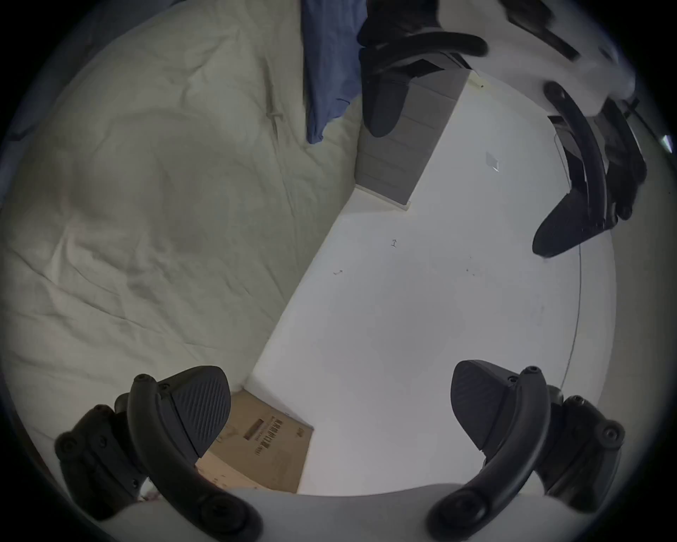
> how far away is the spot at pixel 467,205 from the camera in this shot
Close to 127.7 centimeters.
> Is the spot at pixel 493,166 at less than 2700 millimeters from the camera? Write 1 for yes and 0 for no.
1
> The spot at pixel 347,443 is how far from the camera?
It's roughly 93.2 centimeters from the lens.
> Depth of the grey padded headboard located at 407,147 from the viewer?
That's 77.6 centimeters.
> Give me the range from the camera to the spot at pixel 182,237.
It's about 27.3 centimeters away.
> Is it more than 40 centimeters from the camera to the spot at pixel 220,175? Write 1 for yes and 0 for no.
0
